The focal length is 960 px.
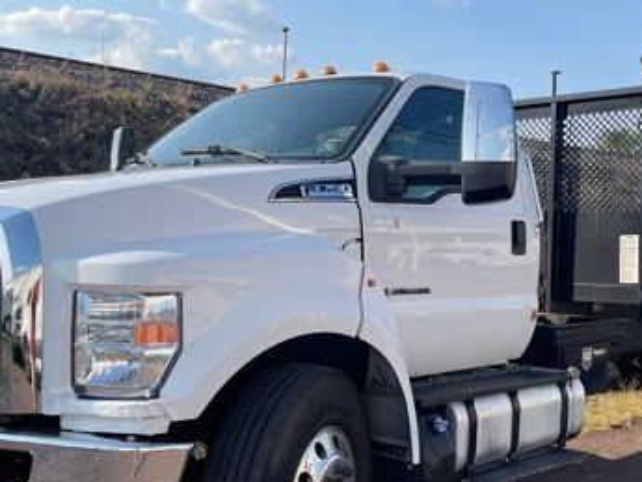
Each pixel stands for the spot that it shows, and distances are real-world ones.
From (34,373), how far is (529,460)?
281 cm

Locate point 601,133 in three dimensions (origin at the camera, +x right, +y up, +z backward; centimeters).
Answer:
(187, 72, -637)

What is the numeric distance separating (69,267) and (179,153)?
1605 millimetres

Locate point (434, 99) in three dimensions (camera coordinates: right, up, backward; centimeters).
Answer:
(57, 70, -480)

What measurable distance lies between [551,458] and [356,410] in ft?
5.51

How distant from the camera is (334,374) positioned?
3747 millimetres

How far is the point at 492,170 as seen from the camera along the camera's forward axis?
396 centimetres

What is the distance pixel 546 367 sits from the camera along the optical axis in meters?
5.62

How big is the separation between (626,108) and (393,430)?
3249 millimetres

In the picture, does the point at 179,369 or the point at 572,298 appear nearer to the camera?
the point at 179,369

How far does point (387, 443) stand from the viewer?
4.11 m

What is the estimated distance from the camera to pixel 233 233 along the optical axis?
12.0 feet

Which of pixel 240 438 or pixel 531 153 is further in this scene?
pixel 531 153

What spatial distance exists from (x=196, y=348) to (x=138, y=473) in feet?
1.50

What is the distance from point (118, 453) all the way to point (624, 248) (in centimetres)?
416

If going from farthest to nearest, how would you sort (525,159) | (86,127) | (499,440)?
(86,127)
(525,159)
(499,440)

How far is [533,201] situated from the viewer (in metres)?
5.37

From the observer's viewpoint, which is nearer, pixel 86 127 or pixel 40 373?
pixel 40 373

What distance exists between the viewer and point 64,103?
12959 millimetres

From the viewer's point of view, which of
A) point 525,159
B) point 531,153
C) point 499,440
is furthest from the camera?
point 531,153

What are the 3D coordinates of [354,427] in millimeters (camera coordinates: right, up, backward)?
(135, -753, -3825)

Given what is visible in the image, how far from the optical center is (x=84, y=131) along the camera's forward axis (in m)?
12.5

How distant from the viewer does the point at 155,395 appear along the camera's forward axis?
317 cm
